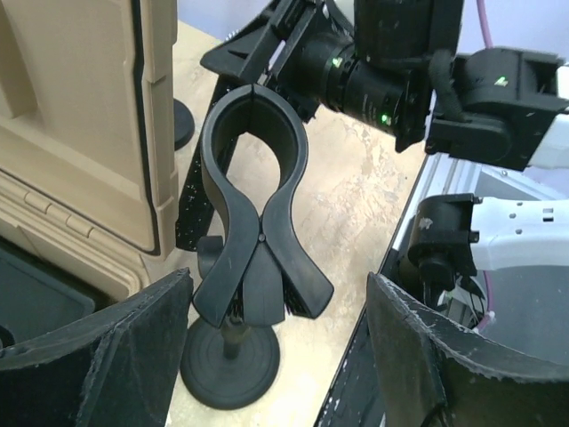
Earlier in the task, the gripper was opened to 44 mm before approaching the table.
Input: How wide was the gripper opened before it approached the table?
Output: 44 mm
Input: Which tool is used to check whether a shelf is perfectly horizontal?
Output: A spirit level
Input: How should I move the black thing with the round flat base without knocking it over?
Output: Hold it firmly by its upright post and keep the base level as you lift it.
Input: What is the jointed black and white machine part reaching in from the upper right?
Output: Arm
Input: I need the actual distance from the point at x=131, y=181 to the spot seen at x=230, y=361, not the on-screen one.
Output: approximately 22.7 centimetres
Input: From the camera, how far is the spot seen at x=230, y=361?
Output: approximately 41.5 centimetres
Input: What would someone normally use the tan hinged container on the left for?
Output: It is normally used for storing and carrying things safely.
